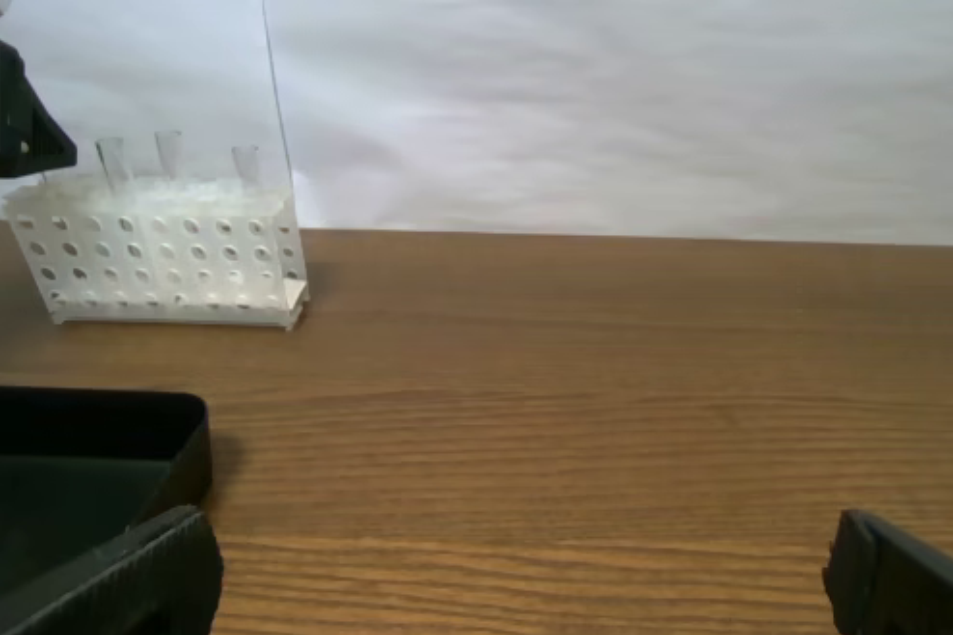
Comparing the tray near column 41, row 473 with the rack near column 159, row 251, the fingertips are nearer to the tray.
